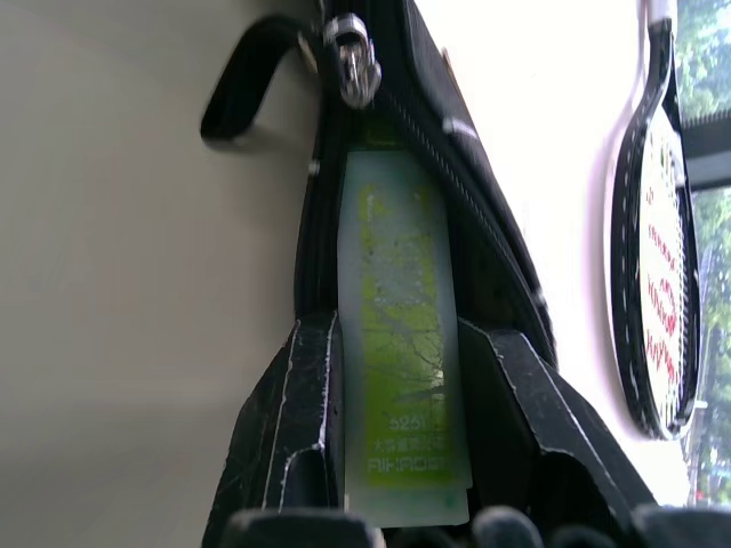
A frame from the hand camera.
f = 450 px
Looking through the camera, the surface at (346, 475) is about 8 centimetres away.
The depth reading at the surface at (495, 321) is 9 centimetres.
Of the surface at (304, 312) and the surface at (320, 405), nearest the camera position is the surface at (320, 405).
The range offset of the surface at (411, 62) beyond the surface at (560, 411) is 3 centimetres.
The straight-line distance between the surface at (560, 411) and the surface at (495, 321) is 3 centimetres.
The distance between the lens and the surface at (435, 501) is 8 centimetres.
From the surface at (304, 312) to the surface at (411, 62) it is 6 centimetres.
